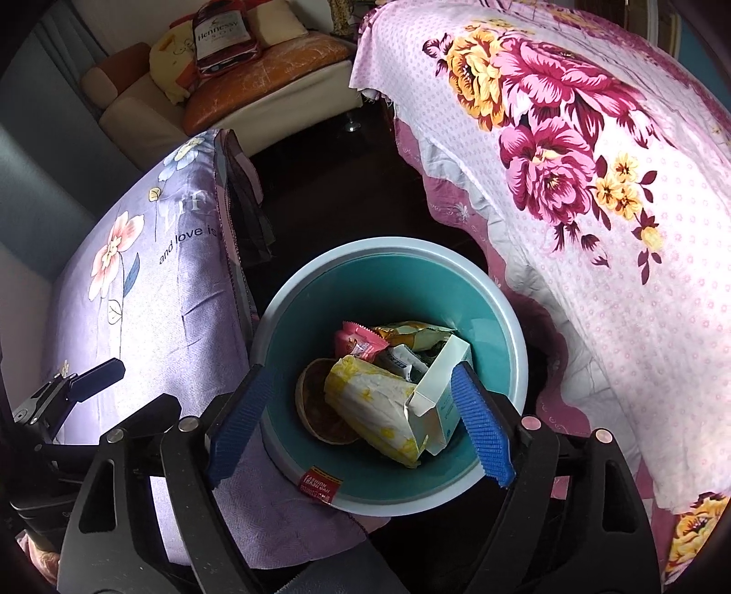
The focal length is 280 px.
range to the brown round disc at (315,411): 28.1cm
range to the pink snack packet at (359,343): 27.4cm
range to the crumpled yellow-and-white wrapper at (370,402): 26.6cm
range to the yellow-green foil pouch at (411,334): 30.1cm
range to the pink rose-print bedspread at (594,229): 17.4cm
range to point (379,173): 93.1cm
